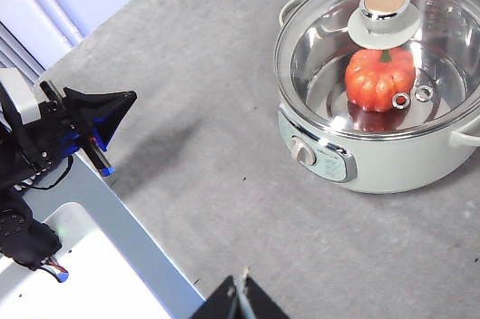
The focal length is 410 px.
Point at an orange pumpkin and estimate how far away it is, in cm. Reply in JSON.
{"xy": [377, 74], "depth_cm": 46.3}
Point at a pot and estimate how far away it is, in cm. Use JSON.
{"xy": [389, 151], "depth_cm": 41.4}
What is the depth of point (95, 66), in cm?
75.5
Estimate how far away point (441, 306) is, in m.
0.444
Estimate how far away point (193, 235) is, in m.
0.558
